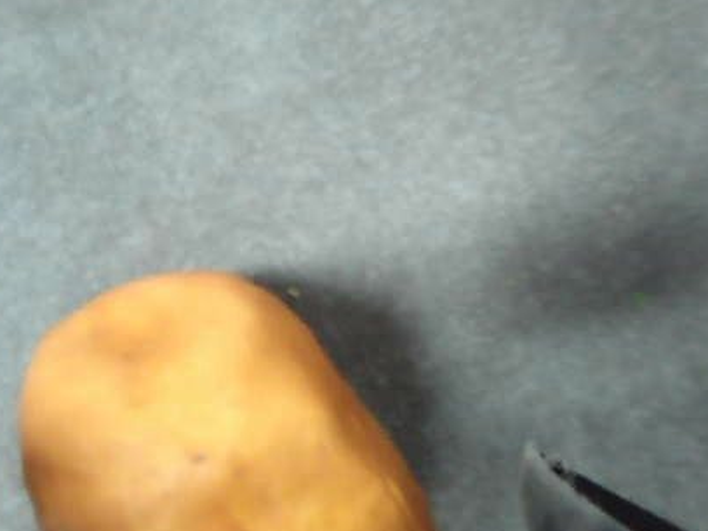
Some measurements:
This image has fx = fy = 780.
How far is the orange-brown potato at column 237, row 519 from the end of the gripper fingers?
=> About 1.2 inches.
